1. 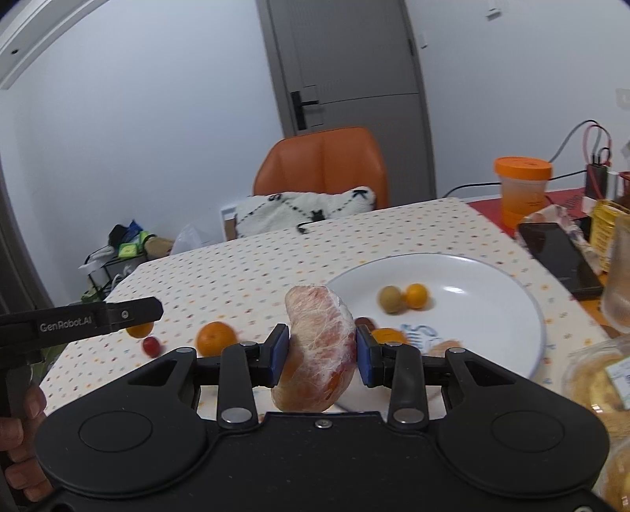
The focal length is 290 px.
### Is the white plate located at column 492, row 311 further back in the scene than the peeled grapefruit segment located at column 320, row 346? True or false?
true

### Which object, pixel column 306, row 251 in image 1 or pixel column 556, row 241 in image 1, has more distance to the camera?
pixel column 306, row 251 in image 1

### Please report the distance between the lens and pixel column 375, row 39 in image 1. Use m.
approximately 1.37 m

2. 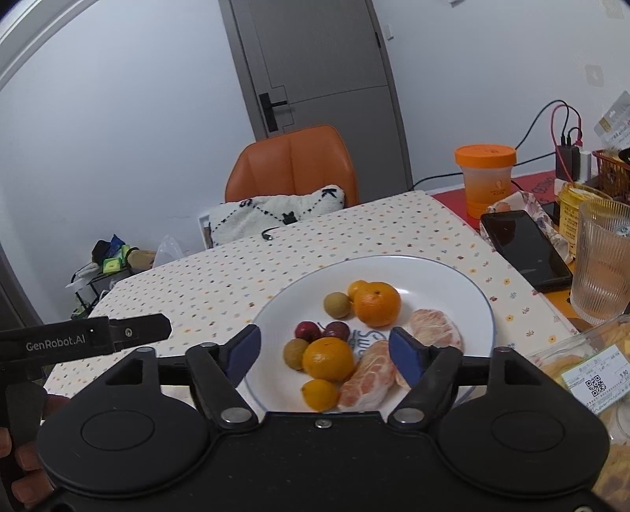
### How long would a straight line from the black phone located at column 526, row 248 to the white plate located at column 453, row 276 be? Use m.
approximately 0.13 m

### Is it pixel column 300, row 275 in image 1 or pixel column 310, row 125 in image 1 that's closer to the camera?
pixel column 300, row 275 in image 1

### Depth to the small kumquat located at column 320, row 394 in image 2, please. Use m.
approximately 0.19 m

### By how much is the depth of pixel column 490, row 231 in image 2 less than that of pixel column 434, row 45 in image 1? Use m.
0.84 m

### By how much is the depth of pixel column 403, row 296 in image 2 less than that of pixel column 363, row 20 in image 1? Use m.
1.03 m

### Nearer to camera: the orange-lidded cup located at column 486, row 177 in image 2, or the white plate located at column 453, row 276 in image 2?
the white plate

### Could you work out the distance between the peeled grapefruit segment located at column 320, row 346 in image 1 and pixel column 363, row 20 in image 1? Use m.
approximately 1.90 m

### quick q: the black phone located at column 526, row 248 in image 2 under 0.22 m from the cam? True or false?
false

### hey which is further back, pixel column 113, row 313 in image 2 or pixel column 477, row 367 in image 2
pixel column 113, row 313 in image 2

